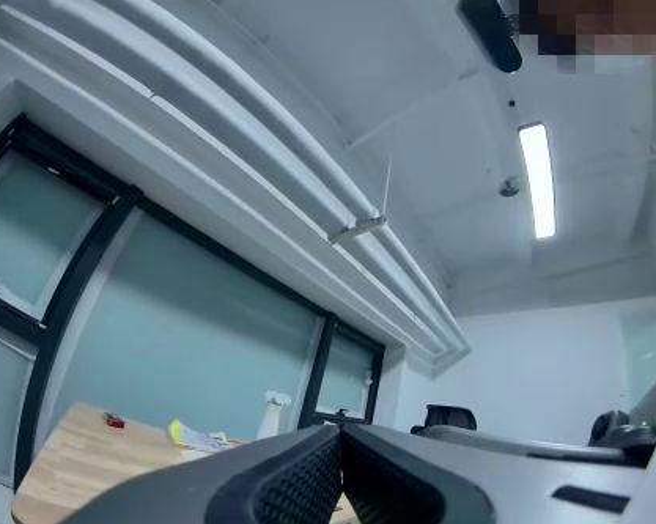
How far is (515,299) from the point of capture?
2507mm

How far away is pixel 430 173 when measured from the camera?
2.15m

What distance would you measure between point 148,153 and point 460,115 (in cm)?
210.5

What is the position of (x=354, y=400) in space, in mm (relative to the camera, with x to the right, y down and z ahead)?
(248, 1272, 1941)

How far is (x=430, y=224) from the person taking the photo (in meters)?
2.65

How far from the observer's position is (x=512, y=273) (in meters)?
2.73

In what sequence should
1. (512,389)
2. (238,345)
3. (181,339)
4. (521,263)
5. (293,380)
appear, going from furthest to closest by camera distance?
(521,263) → (512,389) → (293,380) → (238,345) → (181,339)

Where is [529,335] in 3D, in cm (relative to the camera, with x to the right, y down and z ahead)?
(234.8, 77.6, 215.9)

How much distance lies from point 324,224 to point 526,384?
2687 millimetres

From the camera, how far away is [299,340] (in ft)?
5.62

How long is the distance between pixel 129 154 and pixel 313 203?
918 mm

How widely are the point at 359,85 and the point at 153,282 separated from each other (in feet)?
6.44

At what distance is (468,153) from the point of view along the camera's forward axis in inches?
74.15

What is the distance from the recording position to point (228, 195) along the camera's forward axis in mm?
1219

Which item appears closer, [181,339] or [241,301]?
[181,339]

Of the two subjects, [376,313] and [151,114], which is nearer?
[151,114]

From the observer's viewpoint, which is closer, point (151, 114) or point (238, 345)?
point (151, 114)

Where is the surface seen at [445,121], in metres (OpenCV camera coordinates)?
(0.944, -1.176, 1.736)

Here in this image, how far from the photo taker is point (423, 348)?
8.559 ft

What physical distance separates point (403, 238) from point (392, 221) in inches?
9.64

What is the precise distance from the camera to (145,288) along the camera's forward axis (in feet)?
3.51

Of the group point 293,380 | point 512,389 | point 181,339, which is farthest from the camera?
point 512,389

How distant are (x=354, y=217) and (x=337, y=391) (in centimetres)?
142.4
